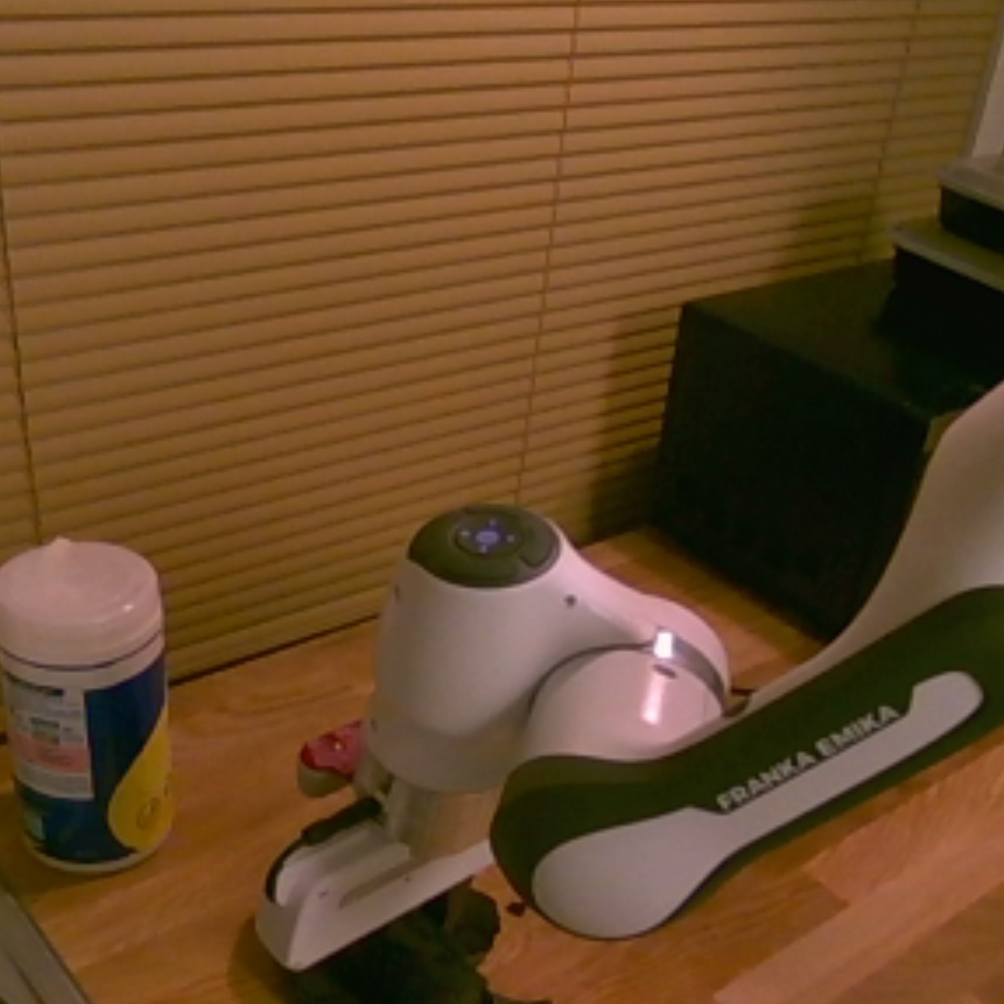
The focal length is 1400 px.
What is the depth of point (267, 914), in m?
0.749
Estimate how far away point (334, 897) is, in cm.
73.1
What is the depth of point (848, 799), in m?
0.570
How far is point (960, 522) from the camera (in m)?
0.542
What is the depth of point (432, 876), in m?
0.790
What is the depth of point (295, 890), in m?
0.723
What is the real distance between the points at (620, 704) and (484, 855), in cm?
21.7
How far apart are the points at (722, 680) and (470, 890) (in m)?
0.249
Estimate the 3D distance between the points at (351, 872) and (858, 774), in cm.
28.0
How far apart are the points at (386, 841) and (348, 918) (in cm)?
5.3
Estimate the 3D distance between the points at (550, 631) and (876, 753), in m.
0.164
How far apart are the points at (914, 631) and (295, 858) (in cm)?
33.3
